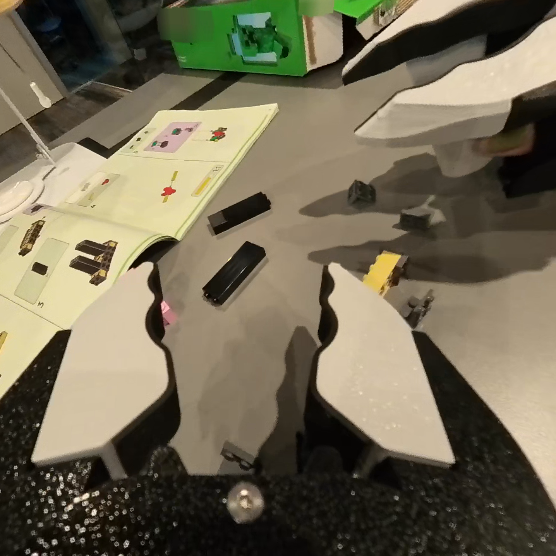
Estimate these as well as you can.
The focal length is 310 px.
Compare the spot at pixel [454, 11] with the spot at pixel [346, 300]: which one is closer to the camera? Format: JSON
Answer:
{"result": "spot at pixel [346, 300]"}
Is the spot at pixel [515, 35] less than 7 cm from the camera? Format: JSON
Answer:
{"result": false}
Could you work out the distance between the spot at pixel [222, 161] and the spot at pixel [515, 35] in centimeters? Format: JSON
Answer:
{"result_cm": 21.7}
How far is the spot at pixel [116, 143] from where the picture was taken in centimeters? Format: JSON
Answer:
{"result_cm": 39.4}
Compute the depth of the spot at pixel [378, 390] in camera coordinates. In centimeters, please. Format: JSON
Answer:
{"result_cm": 7.6}
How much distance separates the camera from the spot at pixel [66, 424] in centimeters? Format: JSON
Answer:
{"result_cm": 5.9}
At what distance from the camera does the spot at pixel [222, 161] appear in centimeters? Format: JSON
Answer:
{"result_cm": 30.4}
